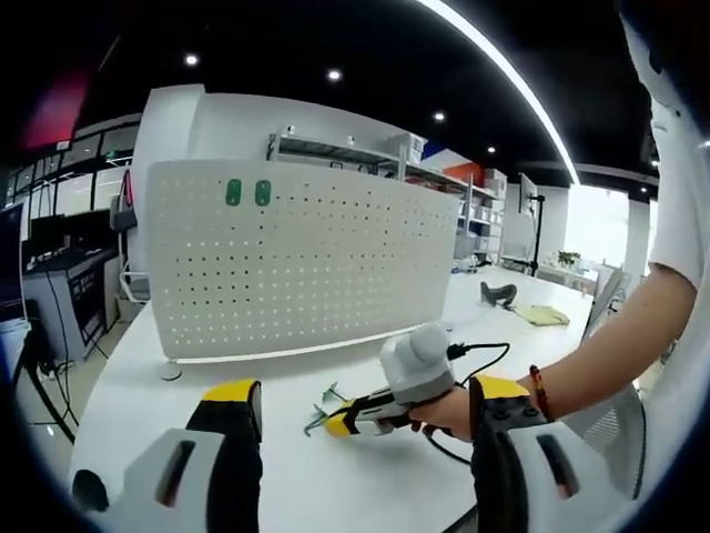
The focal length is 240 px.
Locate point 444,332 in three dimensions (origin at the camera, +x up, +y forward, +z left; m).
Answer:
(-0.059, 0.211, -0.080)

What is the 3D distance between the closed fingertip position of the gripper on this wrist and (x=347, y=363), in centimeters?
34.9

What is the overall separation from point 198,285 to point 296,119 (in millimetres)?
2897

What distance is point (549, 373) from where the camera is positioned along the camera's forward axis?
0.15 metres

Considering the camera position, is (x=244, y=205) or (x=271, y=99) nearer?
(x=244, y=205)

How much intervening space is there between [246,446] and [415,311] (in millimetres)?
584

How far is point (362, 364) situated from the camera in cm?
44.6

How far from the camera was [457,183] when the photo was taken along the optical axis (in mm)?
3367

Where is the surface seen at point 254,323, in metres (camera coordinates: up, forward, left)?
(-0.098, 0.401, 0.200)

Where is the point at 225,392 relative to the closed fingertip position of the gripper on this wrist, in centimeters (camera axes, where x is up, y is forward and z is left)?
(-0.3, -4.3, 5.8)

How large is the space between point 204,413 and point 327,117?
3319 mm

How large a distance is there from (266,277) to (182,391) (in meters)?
0.27

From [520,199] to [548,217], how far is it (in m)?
4.06

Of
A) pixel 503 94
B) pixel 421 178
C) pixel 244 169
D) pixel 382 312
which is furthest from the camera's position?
pixel 421 178

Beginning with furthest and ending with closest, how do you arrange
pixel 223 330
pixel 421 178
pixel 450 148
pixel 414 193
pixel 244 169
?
pixel 450 148
pixel 421 178
pixel 414 193
pixel 223 330
pixel 244 169

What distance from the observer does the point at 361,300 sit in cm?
50.8

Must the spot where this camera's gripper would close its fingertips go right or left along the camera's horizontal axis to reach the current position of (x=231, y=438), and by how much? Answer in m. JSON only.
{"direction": "left", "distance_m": 0.040}

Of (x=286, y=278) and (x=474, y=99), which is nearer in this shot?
(x=286, y=278)

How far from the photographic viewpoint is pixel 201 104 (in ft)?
5.53

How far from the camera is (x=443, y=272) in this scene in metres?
0.62

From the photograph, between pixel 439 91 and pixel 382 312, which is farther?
pixel 439 91

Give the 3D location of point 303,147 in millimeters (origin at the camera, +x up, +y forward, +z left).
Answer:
(1354, 2252, 630)

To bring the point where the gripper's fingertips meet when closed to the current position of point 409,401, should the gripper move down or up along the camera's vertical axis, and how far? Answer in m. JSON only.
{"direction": "down", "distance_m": 0.080}

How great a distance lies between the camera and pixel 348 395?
0.35 m

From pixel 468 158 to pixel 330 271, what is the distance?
4927 mm

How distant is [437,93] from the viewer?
8.091 feet

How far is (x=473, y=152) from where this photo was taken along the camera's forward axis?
4.05 metres
